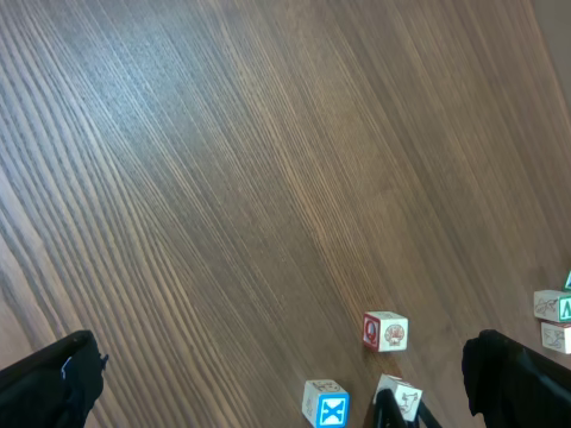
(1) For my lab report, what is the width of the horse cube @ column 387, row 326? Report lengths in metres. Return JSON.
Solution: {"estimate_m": 0.039}
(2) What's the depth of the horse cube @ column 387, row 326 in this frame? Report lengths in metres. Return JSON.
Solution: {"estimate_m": 0.351}
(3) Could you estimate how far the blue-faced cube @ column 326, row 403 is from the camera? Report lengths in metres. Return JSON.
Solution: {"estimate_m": 0.329}
